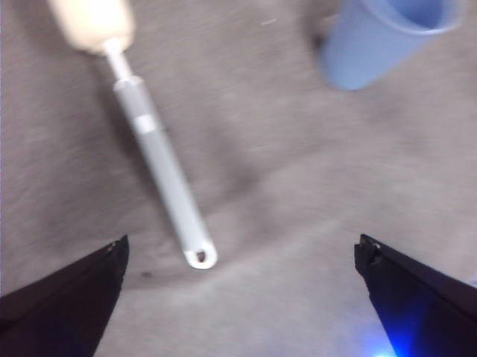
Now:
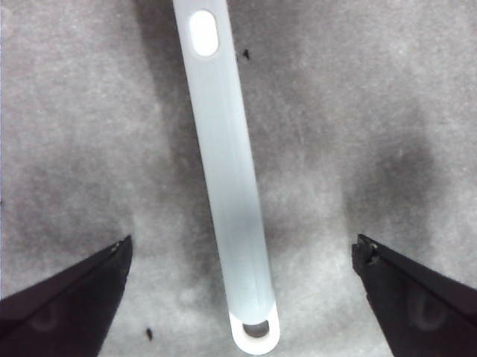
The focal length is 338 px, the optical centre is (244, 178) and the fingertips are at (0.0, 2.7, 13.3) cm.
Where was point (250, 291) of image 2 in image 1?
[193, 233]
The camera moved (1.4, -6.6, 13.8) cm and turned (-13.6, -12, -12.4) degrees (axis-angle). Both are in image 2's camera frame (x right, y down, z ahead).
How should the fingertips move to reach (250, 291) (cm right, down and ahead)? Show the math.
In image 1: (193, 233)
Lens distortion: small
With the camera's turn undone = (193, 233) rotated by (13.6, 12, 12.4) degrees = (262, 148)
Disparity in y = 148 - 291 = -143 px
Pixels from centre = 148 - 178 = -30 px
Depth = (focal length * move down - pixels from centre * move ahead) / disparity = (338 * (-6.6) - (-30) * 13.8) / (-143) = (-2230.8 - (-414)) / (-143) = -1816.8 / (-143) = 12.7 cm
Right of the camera = (x - centre x) * depth / focal length = (250 - 244) * 12.7 / 338 = 0.2 cm
Down from the camera = (y - centre y) * depth / focal length = (291 - 178) * 12.7 / 338 = 4.2 cm
From the fingertips = (right, down, depth) - fingertips = (0.2, 4.2, 12.7) - (0.0, 2.7, 13.3) = (0.2, 1.5, -0.6) cm
Between the fingers? maybe
